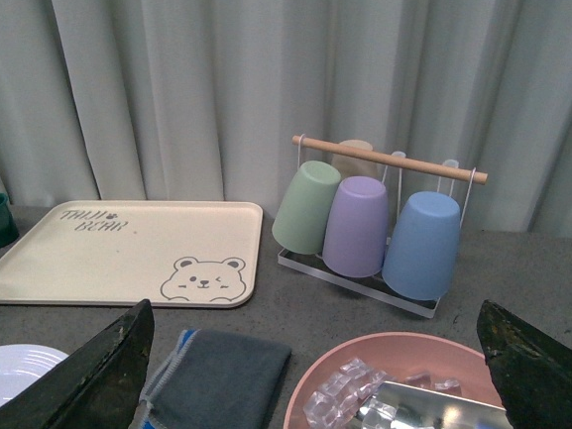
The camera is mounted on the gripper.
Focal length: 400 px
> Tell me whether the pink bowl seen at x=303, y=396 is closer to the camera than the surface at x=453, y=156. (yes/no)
Yes
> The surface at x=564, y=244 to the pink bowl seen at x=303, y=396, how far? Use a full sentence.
A string stretched from the surface at x=564, y=244 to the pink bowl seen at x=303, y=396 would measure 57.3 cm.
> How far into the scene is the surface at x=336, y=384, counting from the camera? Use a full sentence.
Seen from the camera, the surface at x=336, y=384 lies at a depth of 31.2 cm.
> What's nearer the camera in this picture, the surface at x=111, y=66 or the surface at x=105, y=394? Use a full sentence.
Of the surface at x=111, y=66 and the surface at x=105, y=394, the camera is closer to the surface at x=105, y=394.
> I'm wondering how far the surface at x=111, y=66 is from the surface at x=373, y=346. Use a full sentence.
Going straight from the surface at x=373, y=346 to the surface at x=111, y=66 covers 53.4 cm.
